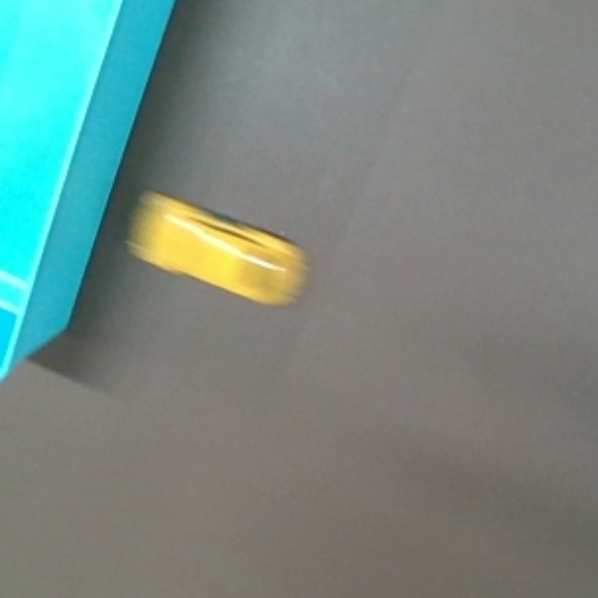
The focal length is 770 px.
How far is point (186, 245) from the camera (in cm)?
53.5
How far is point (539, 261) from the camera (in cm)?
52.0
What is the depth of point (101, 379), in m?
0.566
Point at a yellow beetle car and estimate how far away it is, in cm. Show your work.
Location: (182, 237)
Edges: (132, 220), (305, 283)
Apparent size = √((305 - 132)² + (283 - 220)²) = 184 px
Actual size ≈ 12.9 cm
Depth = focal length · actual size / apparent size = 770 · 12.9 / 184 = 54.0 cm
